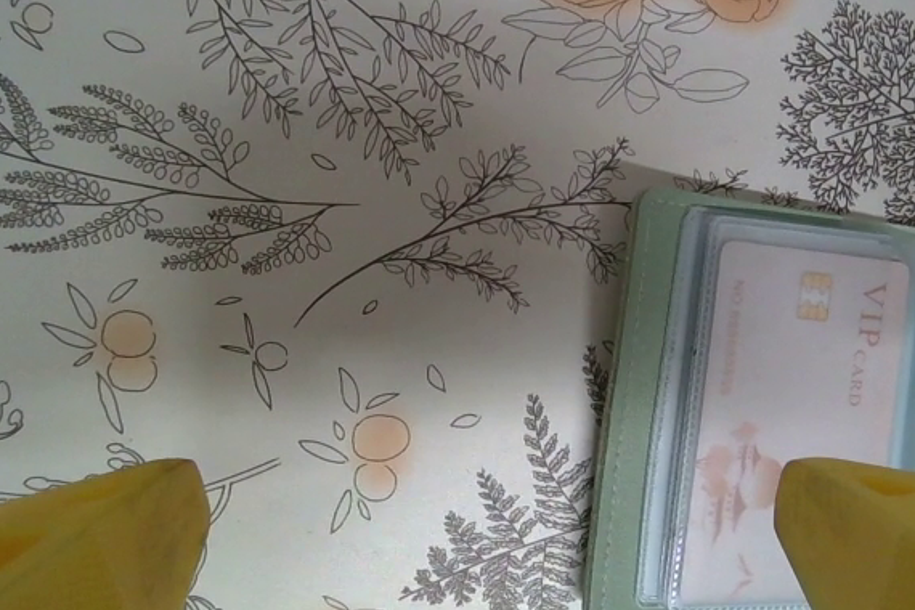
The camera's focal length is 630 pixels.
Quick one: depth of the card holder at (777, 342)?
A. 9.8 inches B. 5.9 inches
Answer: B. 5.9 inches
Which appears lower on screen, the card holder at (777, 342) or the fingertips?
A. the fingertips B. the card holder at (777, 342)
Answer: A. the fingertips
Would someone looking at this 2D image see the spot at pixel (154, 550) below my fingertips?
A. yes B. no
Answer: A. yes
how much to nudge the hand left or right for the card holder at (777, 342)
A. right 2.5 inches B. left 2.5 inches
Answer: A. right 2.5 inches
